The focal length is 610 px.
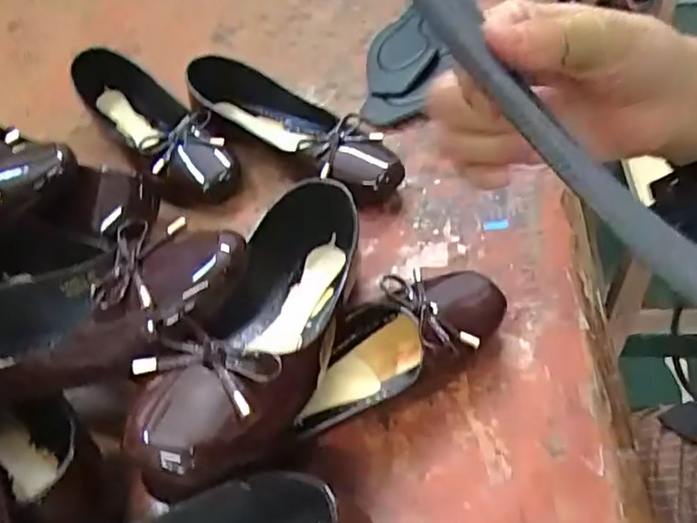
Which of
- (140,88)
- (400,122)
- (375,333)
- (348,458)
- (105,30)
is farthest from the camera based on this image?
(105,30)

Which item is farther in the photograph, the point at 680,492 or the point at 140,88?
the point at 140,88

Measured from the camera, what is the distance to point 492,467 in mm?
380

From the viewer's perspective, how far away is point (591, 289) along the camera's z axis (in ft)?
1.522

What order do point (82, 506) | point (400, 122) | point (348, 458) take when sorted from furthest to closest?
1. point (400, 122)
2. point (348, 458)
3. point (82, 506)

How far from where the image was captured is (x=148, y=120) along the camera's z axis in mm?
667

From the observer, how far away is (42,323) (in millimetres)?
416

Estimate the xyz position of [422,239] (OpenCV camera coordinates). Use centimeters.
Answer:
(6.2, -1.8, 51.4)

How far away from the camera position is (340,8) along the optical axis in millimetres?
791

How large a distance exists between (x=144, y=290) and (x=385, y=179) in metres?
0.269

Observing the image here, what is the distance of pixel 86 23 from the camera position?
0.947m

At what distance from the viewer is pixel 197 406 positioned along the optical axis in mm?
330

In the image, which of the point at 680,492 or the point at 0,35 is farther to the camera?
the point at 0,35

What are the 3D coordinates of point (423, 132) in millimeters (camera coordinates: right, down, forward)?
(74, -127, 603)

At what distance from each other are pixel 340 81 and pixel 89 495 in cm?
47.7

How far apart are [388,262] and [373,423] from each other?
0.141m

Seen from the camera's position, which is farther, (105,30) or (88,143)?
(105,30)

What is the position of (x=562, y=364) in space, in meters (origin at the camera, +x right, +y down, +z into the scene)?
(0.147, 0.071, 0.419)

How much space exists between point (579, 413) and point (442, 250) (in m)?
0.170

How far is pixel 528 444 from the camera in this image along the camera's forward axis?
1.261ft

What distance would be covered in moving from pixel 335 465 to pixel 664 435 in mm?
250

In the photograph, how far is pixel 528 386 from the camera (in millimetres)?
413
